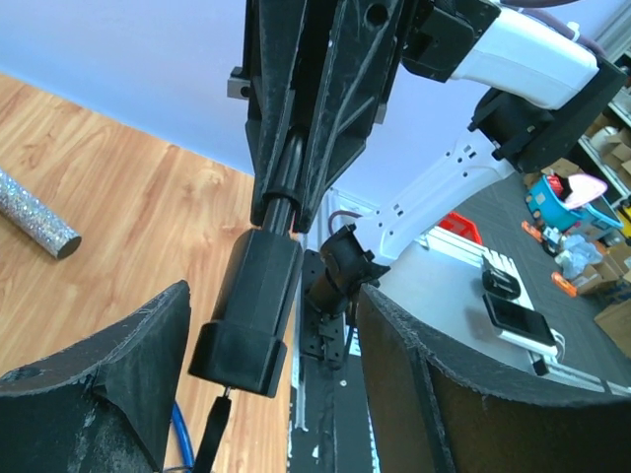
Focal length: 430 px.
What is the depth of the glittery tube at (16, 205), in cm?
49.5
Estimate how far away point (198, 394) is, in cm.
49.6
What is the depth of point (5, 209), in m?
0.513
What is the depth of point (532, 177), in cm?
389.6
